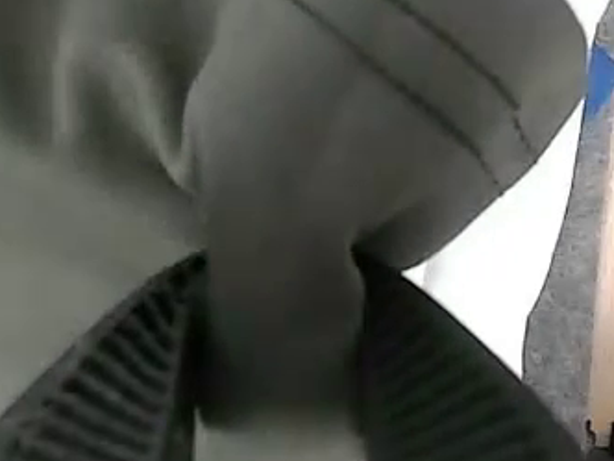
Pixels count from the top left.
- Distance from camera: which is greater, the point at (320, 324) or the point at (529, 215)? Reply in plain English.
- I think the point at (529, 215).
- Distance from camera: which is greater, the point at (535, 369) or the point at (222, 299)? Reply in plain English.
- I think the point at (535, 369).
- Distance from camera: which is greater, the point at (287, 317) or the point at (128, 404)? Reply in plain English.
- I think the point at (287, 317).
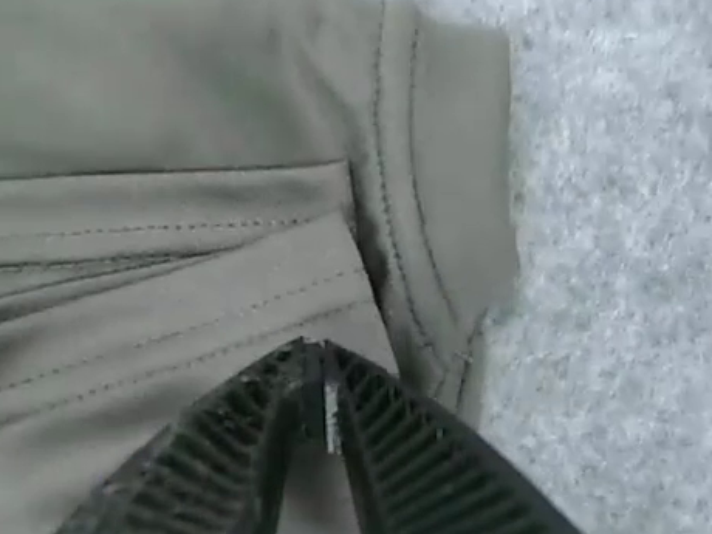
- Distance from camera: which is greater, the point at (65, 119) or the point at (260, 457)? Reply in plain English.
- I think the point at (65, 119).
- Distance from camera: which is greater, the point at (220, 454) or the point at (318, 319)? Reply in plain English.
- I think the point at (318, 319).
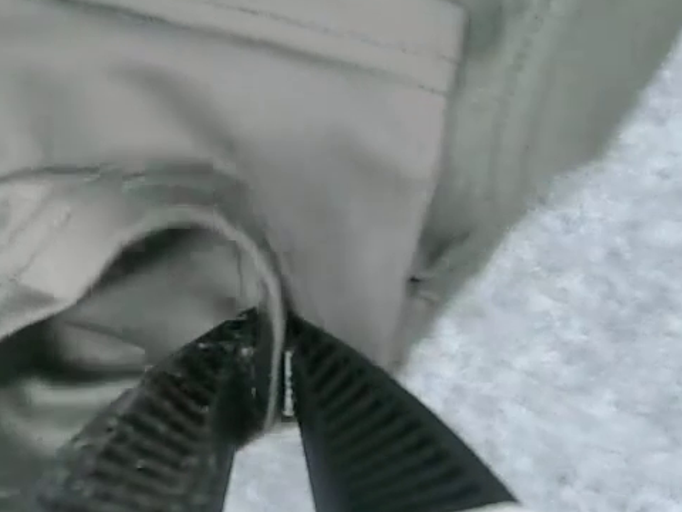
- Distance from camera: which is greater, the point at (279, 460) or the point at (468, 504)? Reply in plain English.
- I think the point at (279, 460).
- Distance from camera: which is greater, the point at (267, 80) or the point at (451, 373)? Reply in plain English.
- I think the point at (451, 373).
